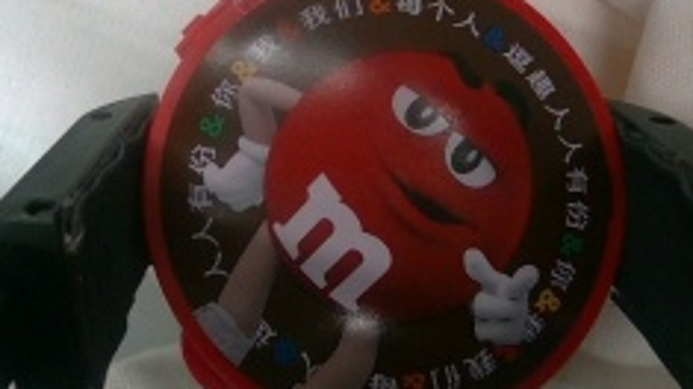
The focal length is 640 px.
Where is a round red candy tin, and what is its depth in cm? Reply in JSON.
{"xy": [381, 201], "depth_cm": 8.3}
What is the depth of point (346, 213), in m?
0.083
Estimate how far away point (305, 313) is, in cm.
8.2
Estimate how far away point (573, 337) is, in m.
0.081
